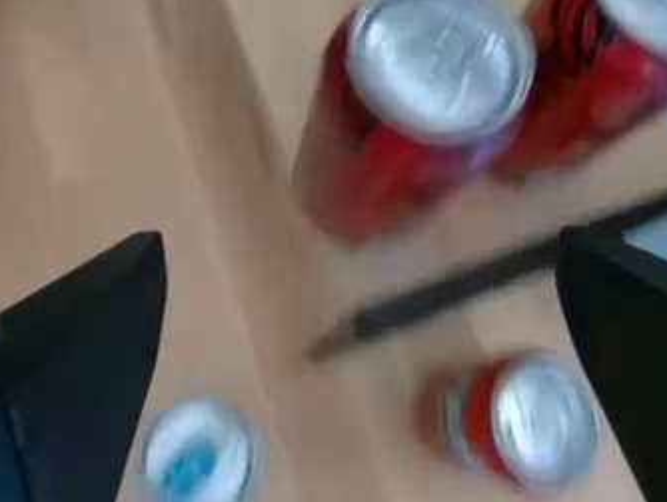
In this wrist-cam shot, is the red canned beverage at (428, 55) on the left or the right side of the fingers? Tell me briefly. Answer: Looks like right.
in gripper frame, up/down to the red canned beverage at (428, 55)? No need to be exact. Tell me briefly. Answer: Around 18 mm up, I think.
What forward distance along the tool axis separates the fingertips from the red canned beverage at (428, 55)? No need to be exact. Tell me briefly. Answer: Approx. 92 mm.
